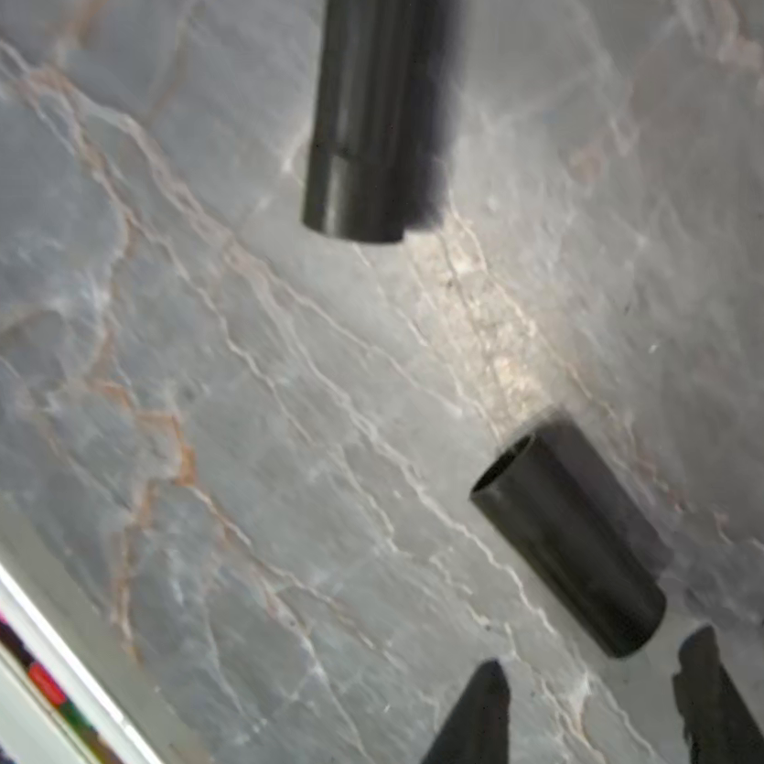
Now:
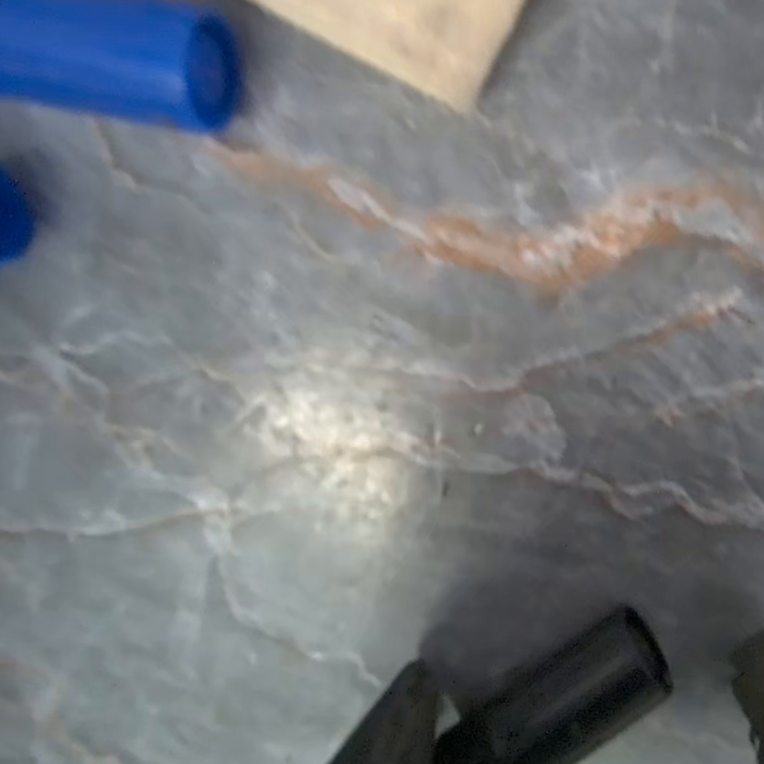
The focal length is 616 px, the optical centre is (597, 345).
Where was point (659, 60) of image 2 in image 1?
out of view
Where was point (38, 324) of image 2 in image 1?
out of view
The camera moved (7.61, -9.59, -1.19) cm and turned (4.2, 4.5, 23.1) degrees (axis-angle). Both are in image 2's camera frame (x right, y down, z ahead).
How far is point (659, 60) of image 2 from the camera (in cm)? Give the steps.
Same point in image 1: out of view, so can't triangulate
Depth by eye ≈ 7.7 cm
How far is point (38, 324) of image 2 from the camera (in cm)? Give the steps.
Same point in image 1: out of view, so can't triangulate
Depth by eye ≈ 8.1 cm
